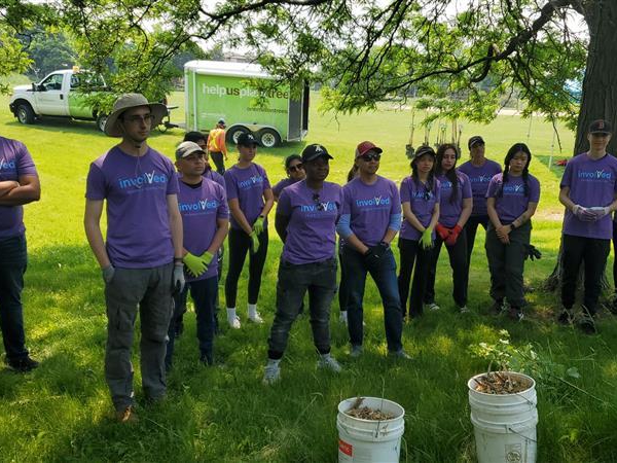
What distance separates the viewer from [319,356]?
191 inches

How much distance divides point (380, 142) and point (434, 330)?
72.6ft

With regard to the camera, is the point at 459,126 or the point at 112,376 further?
the point at 459,126

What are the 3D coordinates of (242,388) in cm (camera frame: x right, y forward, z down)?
(-49, 429, 117)

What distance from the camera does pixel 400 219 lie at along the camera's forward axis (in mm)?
4905

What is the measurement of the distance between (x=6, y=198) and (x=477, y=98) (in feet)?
23.9

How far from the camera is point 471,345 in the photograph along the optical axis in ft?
15.3

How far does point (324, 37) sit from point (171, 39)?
6.98 feet

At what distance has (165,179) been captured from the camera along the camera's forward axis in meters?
3.75

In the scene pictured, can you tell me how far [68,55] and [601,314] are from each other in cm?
789

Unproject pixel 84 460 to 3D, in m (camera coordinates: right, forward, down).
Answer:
(-1.26, 3.31, 1.30)

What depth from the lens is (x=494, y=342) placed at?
522 centimetres

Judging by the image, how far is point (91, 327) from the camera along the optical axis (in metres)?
5.67

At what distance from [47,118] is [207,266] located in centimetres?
2357

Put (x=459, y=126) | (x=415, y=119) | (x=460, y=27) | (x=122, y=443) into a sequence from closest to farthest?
(x=122, y=443)
(x=460, y=27)
(x=459, y=126)
(x=415, y=119)

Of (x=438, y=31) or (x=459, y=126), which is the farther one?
(x=459, y=126)

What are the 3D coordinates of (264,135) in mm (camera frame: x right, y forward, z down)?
(-1761, 23381, -3910)

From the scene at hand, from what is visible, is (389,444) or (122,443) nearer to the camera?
(389,444)

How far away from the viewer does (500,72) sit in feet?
28.7

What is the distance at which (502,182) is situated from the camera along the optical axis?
5.98m

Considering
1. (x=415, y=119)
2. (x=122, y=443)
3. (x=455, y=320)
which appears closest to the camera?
(x=122, y=443)

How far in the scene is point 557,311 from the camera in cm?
619

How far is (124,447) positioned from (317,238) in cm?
194
